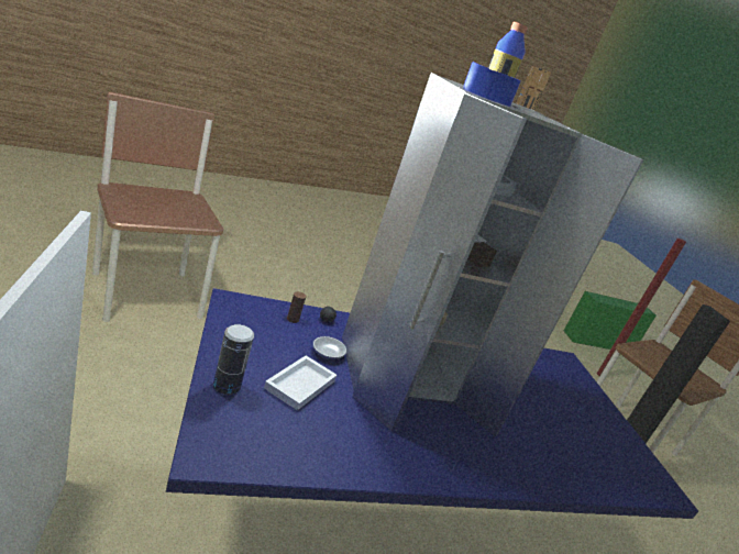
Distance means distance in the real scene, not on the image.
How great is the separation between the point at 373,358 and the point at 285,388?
0.19 meters

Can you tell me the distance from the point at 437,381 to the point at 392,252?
37.9cm

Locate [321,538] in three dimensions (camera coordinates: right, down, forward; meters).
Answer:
(-0.147, 0.822, 1.657)

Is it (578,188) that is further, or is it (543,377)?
(543,377)

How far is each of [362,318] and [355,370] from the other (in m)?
0.12

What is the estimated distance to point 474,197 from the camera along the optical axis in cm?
87.0

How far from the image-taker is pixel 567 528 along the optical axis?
1.97m

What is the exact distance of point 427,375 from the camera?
1.28 meters

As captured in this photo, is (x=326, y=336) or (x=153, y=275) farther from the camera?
(x=153, y=275)

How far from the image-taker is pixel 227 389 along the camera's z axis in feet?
3.36

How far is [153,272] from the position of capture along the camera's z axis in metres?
2.73

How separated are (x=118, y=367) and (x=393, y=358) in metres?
1.44

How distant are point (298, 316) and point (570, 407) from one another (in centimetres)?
75.8

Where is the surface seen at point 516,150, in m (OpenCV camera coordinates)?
(0.331, -0.286, 1.148)

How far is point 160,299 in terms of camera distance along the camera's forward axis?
99.83 inches

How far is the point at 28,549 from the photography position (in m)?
1.34

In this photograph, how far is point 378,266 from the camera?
3.769 ft

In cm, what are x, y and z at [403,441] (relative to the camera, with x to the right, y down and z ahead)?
(7.0, 33.5, 105.9)

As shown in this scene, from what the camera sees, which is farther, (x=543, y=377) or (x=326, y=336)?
(x=543, y=377)

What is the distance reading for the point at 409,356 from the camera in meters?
1.01

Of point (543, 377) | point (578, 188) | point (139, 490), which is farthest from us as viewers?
point (139, 490)

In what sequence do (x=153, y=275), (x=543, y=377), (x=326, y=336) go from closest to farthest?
1. (x=326, y=336)
2. (x=543, y=377)
3. (x=153, y=275)

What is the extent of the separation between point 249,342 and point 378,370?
0.27 m
